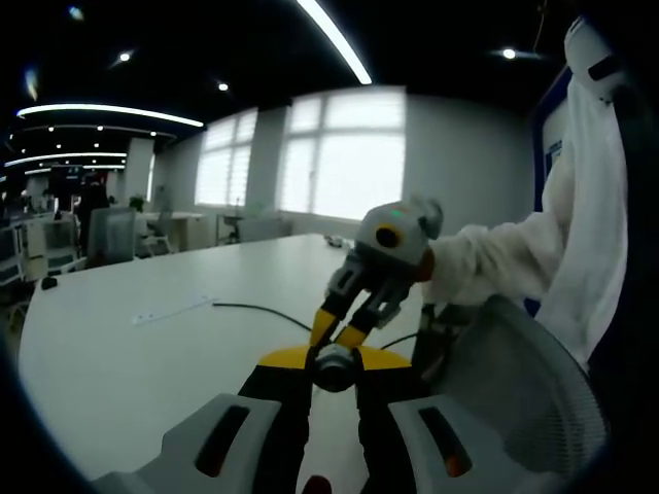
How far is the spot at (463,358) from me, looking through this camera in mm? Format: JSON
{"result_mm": 245}
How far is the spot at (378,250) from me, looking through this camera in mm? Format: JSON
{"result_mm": 226}
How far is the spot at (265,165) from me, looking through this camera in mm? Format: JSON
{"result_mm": 2875}
